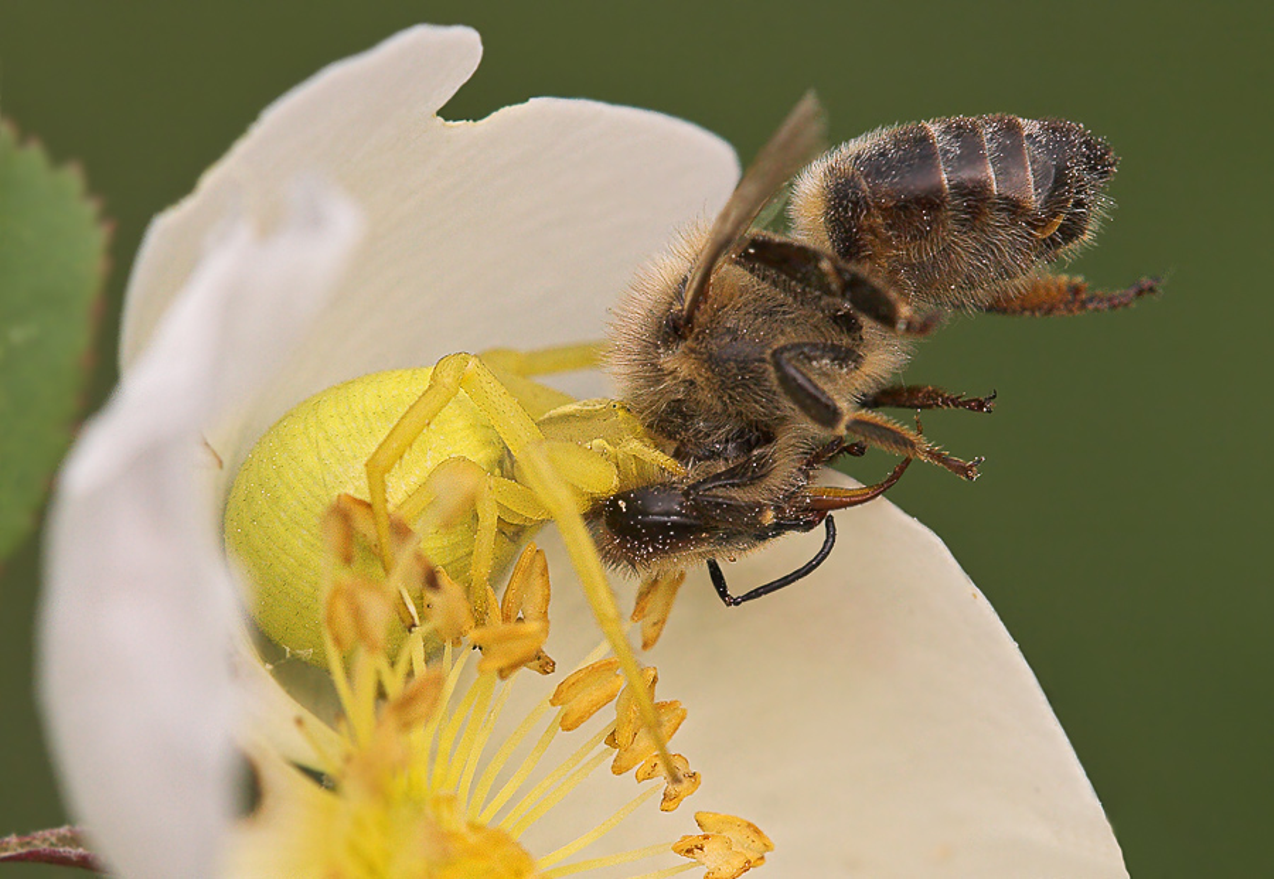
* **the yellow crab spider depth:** 5.4 centimeters
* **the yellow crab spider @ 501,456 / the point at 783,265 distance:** 0.8 centimeters
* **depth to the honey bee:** 5.2 centimeters
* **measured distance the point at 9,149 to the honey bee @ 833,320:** 1.7 centimeters
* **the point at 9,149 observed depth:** 5.0 centimeters
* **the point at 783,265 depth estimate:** 5.1 centimeters
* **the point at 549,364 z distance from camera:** 5.8 centimeters
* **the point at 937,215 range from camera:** 5.1 centimeters
